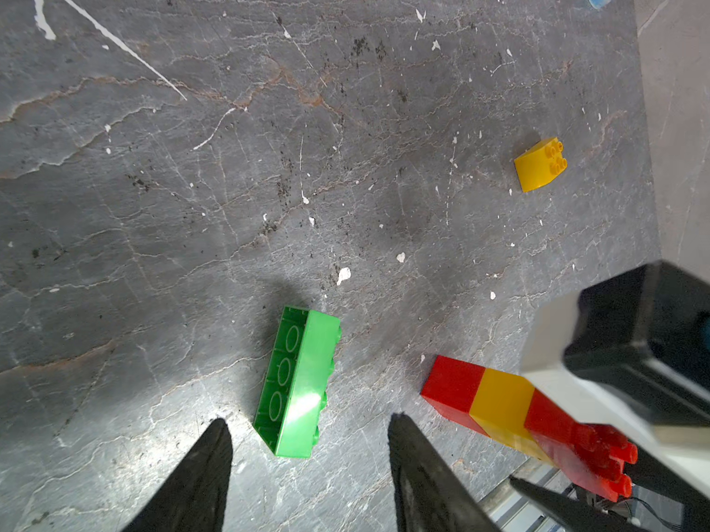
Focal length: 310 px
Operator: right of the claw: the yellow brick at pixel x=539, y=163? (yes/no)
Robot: yes
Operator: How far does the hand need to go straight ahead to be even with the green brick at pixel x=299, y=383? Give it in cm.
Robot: 4
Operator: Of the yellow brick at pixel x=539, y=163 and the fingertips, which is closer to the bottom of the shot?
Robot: the fingertips
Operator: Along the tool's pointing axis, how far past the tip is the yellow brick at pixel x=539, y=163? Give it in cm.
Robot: 24
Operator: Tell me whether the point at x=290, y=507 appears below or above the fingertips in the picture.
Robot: below
